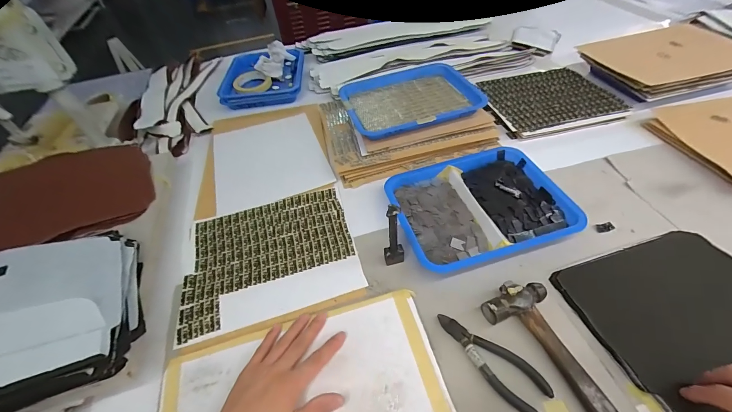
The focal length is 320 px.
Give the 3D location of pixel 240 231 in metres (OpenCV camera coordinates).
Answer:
(-0.225, 0.046, 0.566)

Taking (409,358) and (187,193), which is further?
(187,193)

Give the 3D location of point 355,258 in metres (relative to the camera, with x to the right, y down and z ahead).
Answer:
(-0.016, 0.085, 0.515)

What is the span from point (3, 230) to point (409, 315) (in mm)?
669

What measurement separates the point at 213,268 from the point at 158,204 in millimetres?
157

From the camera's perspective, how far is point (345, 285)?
0.484 meters

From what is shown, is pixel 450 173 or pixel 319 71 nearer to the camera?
pixel 450 173

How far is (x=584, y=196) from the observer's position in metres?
0.563

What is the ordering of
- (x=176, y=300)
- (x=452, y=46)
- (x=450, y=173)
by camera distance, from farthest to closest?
(x=452, y=46) > (x=450, y=173) > (x=176, y=300)

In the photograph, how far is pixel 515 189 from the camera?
22.05 inches

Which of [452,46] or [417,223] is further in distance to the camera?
[452,46]

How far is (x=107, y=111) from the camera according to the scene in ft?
2.470

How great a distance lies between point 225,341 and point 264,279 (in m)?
0.102

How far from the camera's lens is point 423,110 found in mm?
668

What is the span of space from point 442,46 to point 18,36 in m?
0.917

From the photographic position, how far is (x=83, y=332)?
0.347 meters

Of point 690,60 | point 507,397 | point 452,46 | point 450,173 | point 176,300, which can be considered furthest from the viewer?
point 452,46

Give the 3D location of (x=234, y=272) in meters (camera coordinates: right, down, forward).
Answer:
(-0.213, 0.107, 0.511)

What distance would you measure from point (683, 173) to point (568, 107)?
0.786 ft

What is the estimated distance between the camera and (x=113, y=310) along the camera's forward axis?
0.384m

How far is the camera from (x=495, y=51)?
91.1 cm

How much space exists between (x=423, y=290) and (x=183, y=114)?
2.411ft

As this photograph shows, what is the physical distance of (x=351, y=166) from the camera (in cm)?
61.8
